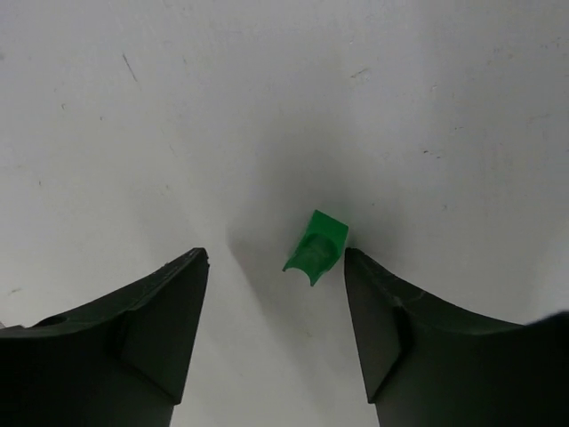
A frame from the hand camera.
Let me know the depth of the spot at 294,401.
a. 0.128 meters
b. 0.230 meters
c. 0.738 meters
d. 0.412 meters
b

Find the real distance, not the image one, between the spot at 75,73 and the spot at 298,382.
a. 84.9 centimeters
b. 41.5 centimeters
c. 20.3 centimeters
c

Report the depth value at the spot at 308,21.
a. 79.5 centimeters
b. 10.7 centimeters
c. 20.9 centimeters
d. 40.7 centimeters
b

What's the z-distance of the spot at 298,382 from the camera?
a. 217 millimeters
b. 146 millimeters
a

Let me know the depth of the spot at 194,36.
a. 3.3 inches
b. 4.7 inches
b

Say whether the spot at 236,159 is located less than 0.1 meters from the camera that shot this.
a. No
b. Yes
a

